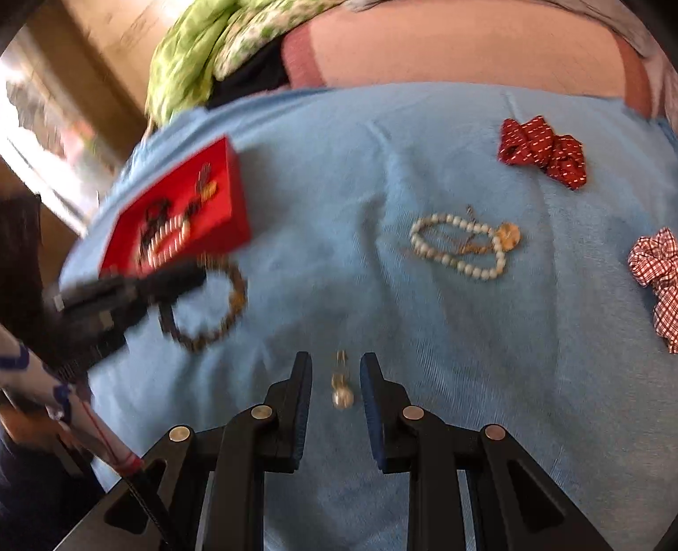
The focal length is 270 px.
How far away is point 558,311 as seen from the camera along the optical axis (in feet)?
0.410

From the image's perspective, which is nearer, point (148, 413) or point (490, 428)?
point (490, 428)

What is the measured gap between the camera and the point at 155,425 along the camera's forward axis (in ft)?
0.504

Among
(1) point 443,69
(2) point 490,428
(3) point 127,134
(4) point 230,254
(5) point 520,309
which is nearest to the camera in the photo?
(2) point 490,428

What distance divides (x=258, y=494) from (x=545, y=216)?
0.233m

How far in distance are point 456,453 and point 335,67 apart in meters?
0.583

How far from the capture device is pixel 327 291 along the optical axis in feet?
0.600

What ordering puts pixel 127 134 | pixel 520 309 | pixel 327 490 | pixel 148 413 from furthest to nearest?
pixel 127 134 → pixel 148 413 → pixel 520 309 → pixel 327 490

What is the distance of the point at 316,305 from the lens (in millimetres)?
179

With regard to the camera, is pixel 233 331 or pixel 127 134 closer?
pixel 233 331

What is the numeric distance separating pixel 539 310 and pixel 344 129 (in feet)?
0.964

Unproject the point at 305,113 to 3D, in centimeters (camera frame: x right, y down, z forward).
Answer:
(-5.2, -26.5, 38.5)

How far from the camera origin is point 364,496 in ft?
0.336

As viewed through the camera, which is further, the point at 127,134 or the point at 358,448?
the point at 127,134

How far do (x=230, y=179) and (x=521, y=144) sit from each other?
0.285m

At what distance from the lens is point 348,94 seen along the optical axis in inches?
15.41

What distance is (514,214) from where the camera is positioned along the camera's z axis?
17.1 centimetres

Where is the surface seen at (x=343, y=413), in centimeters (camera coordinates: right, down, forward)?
(0.3, 7.4, 13.4)

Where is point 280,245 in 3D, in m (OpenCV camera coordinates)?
(-0.048, -0.025, 0.222)

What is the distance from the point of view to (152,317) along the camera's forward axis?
0.740 feet

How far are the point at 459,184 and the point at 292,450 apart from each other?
0.219 metres

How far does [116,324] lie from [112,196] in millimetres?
717

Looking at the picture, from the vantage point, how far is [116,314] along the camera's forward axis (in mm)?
102
